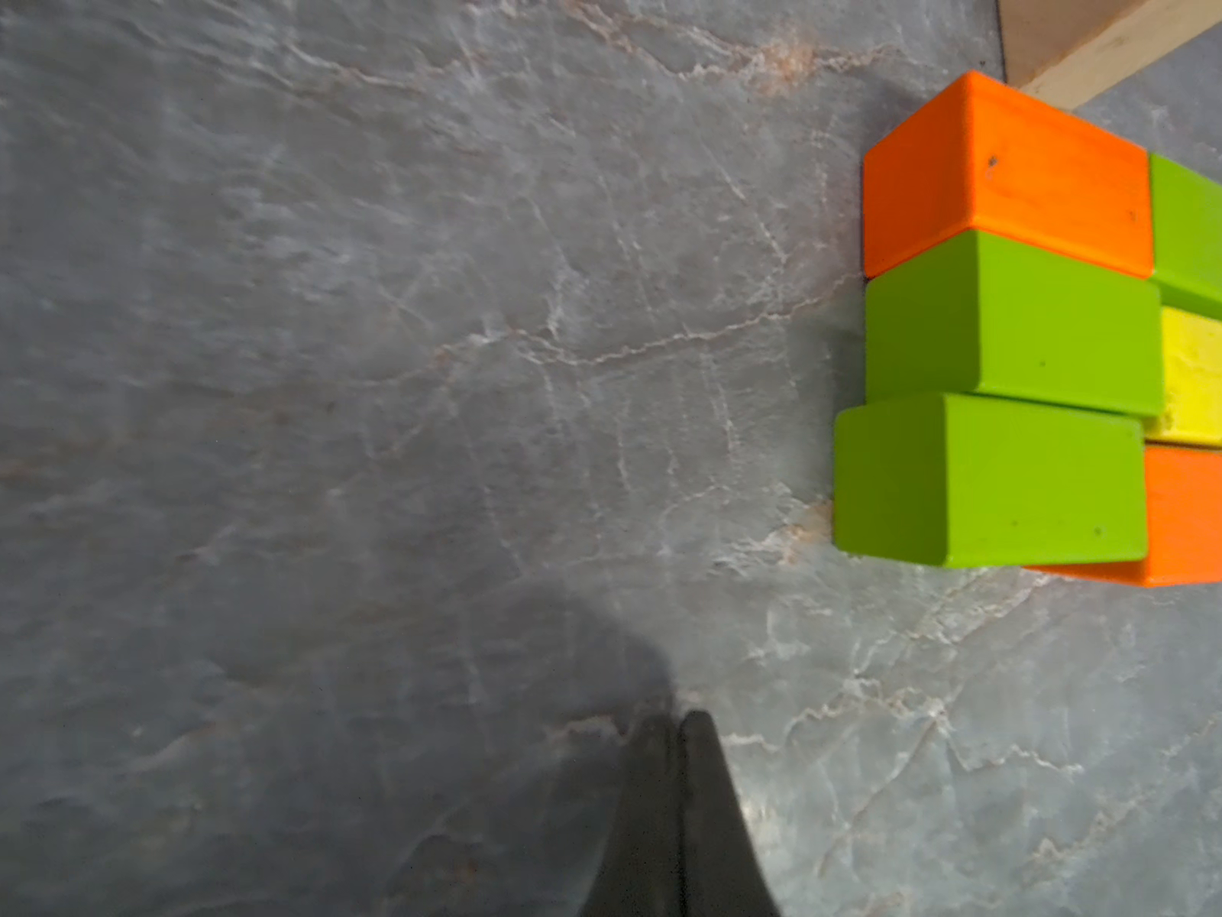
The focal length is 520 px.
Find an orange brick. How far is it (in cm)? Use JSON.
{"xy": [994, 163], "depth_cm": 10.0}
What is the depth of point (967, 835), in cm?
12.6
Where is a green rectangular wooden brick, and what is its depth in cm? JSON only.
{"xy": [1217, 262], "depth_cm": 12.8}
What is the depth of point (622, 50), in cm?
10.5
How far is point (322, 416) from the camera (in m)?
0.082
